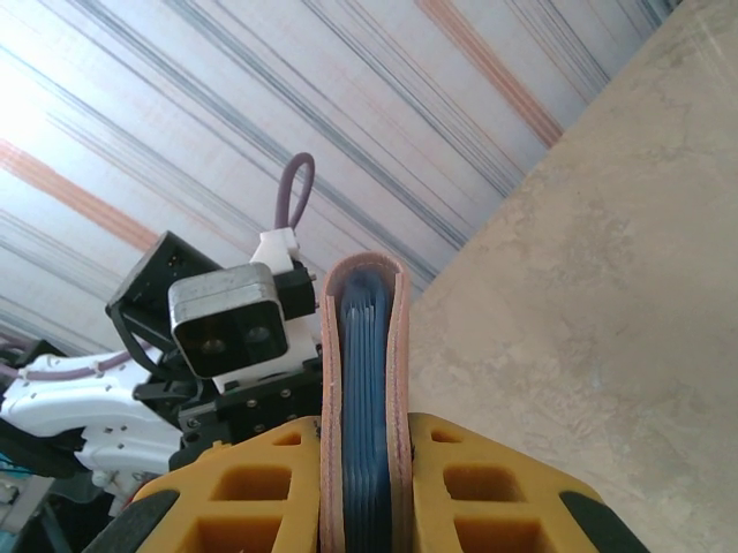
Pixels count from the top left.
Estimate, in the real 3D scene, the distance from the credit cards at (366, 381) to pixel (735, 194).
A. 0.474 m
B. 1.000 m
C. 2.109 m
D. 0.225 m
A
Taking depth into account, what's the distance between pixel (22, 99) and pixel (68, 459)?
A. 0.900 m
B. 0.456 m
B
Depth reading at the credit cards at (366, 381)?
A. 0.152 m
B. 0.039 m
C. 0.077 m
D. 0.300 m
C
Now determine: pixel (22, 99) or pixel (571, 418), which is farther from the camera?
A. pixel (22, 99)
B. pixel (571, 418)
A
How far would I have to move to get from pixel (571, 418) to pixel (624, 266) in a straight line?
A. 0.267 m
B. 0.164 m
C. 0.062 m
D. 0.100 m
B
